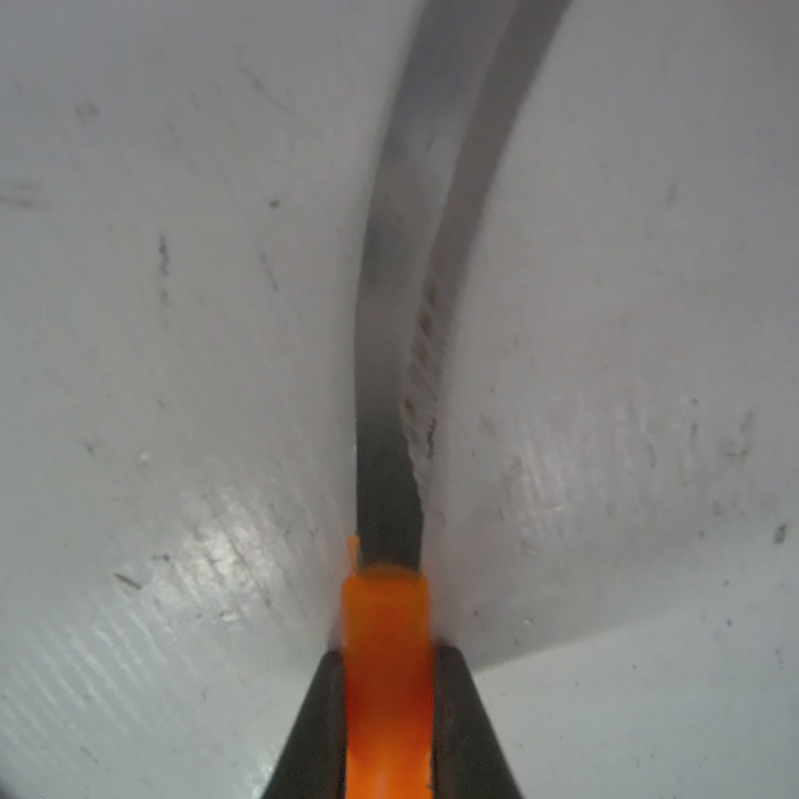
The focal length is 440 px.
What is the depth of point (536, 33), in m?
0.06
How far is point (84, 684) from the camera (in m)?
0.09
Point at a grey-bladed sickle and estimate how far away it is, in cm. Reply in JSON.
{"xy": [478, 45], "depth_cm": 5.6}
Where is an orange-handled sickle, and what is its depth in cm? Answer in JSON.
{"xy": [385, 592], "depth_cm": 7.8}
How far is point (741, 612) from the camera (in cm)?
8.8
